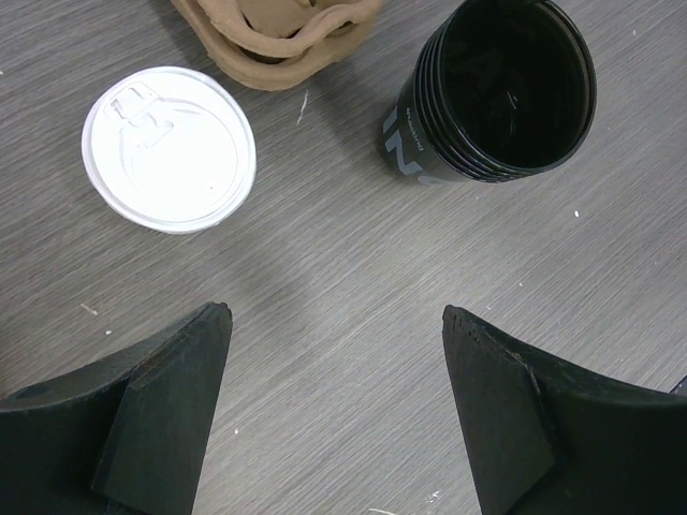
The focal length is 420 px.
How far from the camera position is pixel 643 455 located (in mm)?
54

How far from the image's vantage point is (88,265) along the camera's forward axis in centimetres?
25.2

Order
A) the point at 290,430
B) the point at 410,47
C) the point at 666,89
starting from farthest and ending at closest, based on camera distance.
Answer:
the point at 666,89 > the point at 410,47 > the point at 290,430

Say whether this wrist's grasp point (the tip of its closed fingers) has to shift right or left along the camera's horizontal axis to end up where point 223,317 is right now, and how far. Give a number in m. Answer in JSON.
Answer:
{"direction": "left", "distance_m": 0.037}

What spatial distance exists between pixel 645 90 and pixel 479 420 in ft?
1.318

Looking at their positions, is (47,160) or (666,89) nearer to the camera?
(47,160)

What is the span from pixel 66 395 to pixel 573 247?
1.213 feet

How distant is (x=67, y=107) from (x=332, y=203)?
171mm

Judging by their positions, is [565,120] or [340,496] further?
[340,496]

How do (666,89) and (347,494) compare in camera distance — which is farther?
(666,89)

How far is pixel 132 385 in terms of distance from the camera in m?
0.079

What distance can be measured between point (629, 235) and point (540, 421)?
36.5 centimetres

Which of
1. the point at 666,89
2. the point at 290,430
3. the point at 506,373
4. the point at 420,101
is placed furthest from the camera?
the point at 666,89

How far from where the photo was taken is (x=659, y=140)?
37.7 centimetres

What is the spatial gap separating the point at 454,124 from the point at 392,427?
21.6 centimetres

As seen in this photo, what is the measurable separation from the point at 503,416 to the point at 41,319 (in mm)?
262

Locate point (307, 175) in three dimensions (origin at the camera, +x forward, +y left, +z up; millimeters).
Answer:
(289, 25, 58)

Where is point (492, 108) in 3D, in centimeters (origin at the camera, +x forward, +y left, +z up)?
(25.4, -8.9, 9.1)

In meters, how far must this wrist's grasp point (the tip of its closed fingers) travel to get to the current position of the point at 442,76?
0.117

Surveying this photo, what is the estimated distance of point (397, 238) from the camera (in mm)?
307

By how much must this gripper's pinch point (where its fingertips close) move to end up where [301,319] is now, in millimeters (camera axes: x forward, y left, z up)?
(138, 26, -22)

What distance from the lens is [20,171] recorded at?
0.242 m

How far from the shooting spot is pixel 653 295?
37.5cm

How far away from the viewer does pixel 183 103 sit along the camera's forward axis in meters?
0.225

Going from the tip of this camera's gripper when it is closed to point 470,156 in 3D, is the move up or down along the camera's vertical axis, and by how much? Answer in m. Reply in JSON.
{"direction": "up", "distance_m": 0.067}

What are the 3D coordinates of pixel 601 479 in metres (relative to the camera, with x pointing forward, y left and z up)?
(0.062, -0.038, -0.033)

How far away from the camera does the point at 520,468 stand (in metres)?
0.086
